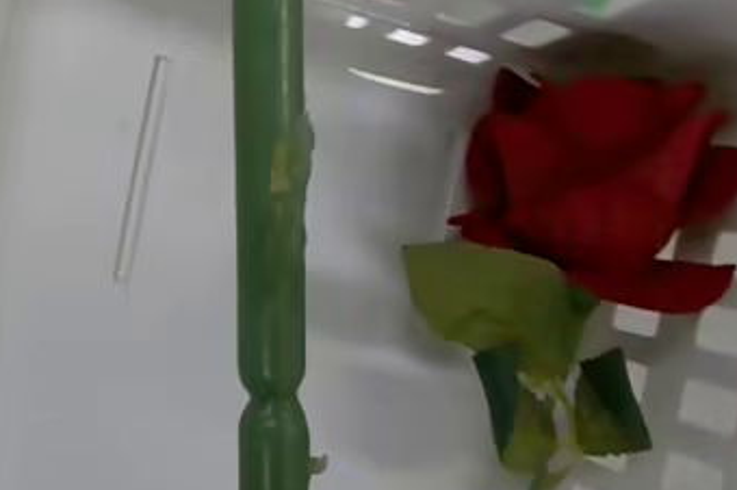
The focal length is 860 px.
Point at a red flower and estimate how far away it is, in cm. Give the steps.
Location: (597, 181)
Edges: (467, 154), (726, 207)
Apparent span = sqrt((726 - 467)**2 + (207 - 154)**2) = 264 px
Real span ~ 8.3 cm
Distance from the camera = focal length * real span / apparent span = 860 * 8.3 / 264 = 27.0 cm
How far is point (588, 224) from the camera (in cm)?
25.5
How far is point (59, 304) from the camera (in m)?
0.274
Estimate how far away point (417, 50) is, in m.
0.295
